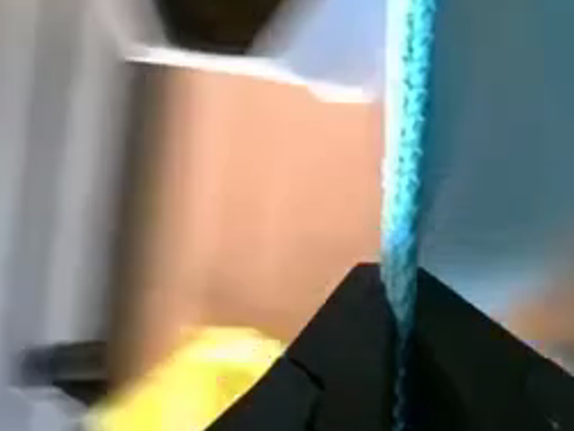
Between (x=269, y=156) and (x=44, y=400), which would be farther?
(x=44, y=400)

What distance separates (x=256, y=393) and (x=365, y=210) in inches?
13.76

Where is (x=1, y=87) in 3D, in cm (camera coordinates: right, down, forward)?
(-83.2, -37.5, 218.6)

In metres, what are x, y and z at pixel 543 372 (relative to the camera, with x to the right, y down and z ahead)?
(0.025, 0.015, 0.071)

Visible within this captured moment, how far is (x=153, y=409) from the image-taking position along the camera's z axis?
490 mm

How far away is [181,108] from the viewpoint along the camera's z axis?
50.0 centimetres

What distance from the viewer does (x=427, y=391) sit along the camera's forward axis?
0.082 metres

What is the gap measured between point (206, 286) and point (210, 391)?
66 mm

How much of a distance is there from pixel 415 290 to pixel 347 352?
2.0 cm

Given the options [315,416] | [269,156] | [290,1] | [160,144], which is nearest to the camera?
[315,416]

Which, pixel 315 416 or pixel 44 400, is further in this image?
pixel 44 400

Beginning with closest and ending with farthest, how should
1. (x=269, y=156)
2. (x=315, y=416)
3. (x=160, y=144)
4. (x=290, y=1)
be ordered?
(x=315, y=416) < (x=290, y=1) < (x=269, y=156) < (x=160, y=144)

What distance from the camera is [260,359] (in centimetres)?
44.9

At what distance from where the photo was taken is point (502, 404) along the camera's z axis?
65 millimetres

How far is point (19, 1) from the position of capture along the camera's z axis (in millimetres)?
2133

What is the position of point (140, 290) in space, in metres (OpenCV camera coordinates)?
(-0.101, 0.052, 0.523)

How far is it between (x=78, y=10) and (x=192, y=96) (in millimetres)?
1632

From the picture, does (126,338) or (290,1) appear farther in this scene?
(126,338)

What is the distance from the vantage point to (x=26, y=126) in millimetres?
2118

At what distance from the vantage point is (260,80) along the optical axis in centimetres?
45.9

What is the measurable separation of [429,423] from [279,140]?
0.375 metres

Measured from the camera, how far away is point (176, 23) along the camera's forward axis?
332mm

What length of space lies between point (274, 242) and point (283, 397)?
38.6 cm
